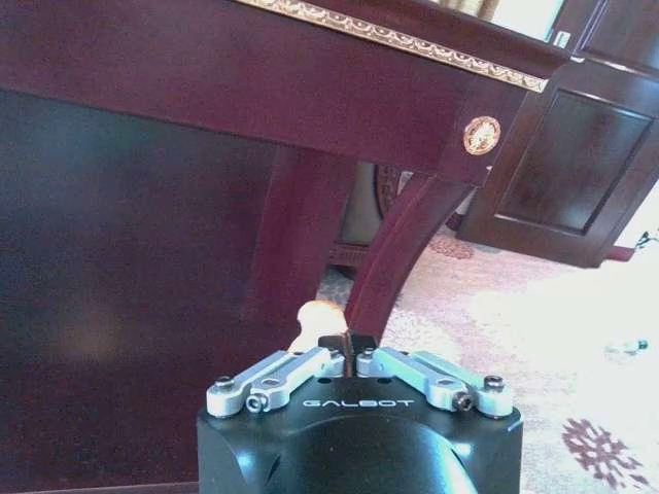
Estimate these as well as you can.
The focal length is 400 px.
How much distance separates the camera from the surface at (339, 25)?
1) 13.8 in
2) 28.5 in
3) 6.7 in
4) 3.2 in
1
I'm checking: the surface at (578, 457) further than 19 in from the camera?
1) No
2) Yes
2
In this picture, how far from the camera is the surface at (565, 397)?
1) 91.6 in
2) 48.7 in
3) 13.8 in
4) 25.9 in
2
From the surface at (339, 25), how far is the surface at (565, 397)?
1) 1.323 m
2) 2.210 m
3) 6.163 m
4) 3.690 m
1
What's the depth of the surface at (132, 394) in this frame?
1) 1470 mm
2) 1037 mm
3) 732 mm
3
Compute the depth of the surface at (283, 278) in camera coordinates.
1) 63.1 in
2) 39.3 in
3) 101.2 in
2
